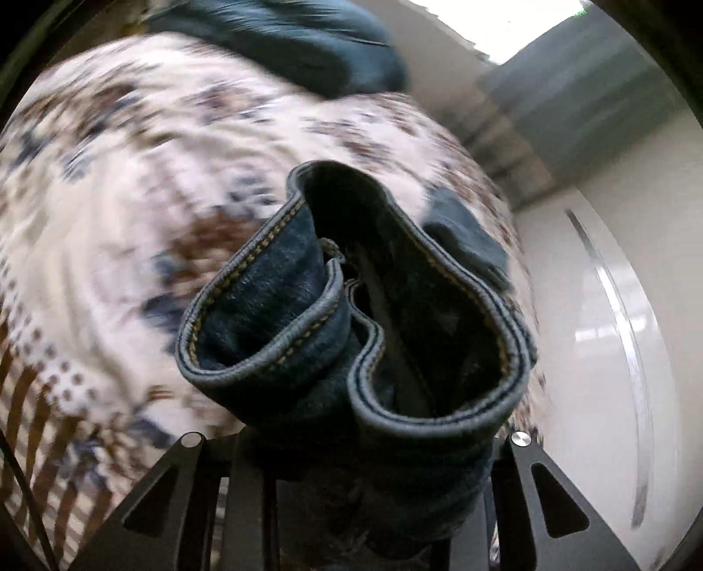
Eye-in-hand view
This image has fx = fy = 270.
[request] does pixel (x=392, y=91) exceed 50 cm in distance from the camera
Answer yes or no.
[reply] Yes.
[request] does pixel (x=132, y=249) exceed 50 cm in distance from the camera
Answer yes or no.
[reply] No.
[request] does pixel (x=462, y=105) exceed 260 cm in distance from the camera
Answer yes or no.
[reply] No.
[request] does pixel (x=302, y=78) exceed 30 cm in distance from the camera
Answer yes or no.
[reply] Yes.
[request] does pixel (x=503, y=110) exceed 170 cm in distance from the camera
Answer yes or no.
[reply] No.
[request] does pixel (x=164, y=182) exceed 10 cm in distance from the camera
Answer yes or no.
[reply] Yes.
